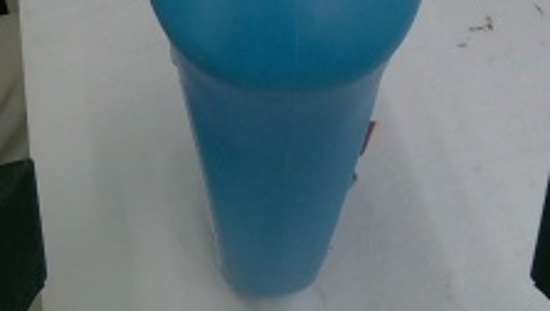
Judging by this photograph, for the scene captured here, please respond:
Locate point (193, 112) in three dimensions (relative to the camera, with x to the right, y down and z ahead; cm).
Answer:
(-1.7, -0.9, 11.3)

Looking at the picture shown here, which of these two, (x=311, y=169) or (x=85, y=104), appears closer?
(x=311, y=169)

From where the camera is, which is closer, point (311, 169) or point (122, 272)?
point (311, 169)

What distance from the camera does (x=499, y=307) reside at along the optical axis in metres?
0.225

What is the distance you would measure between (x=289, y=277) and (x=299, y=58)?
12.0 cm

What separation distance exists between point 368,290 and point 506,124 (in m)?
0.108

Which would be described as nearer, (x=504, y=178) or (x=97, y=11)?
(x=504, y=178)

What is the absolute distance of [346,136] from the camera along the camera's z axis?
0.373 ft

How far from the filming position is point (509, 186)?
250 millimetres

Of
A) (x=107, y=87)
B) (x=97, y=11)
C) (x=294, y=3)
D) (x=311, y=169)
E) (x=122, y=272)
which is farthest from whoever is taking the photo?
(x=97, y=11)

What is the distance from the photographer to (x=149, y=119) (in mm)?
261

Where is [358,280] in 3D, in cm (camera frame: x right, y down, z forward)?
(3.5, 5.2, 22.8)

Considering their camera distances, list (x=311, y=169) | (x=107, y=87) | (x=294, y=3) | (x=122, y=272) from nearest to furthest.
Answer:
(x=294, y=3)
(x=311, y=169)
(x=122, y=272)
(x=107, y=87)

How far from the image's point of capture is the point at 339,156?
4.72 inches

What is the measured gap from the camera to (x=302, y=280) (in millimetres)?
200

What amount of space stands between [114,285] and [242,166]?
0.133 meters

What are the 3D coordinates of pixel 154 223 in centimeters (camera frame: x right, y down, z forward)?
(-5.4, 3.0, 23.7)

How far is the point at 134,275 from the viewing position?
22.6cm

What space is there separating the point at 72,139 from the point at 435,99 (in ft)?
0.587

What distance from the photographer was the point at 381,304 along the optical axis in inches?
8.81

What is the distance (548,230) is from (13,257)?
0.089 meters

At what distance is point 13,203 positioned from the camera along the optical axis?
0.080 m

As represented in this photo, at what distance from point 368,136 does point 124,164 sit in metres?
0.117
